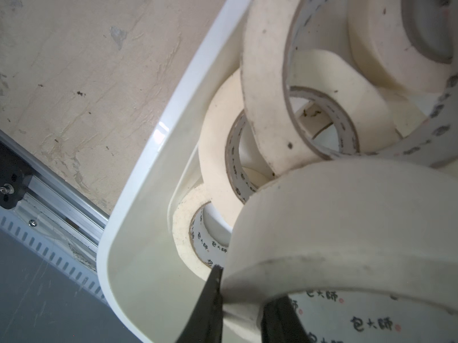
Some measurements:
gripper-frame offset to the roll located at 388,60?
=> 8.7 cm to the right; 9.1 cm up; 7.0 cm forward
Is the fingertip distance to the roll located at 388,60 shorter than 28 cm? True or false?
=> True
